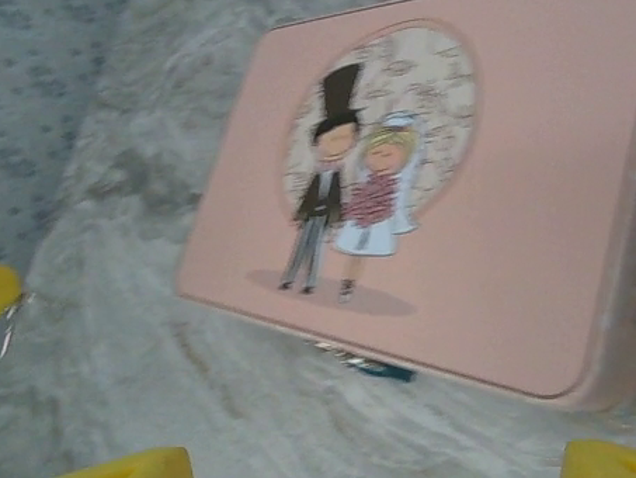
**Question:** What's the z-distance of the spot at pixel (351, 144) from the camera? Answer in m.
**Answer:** 0.271

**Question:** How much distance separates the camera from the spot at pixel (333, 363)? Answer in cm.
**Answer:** 34.4

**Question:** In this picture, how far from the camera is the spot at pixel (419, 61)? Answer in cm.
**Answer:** 26.0

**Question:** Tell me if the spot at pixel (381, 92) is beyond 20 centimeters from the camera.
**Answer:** Yes.

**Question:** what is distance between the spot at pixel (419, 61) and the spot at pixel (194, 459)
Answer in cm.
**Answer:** 31.0

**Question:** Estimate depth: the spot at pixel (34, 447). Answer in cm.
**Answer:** 54.5

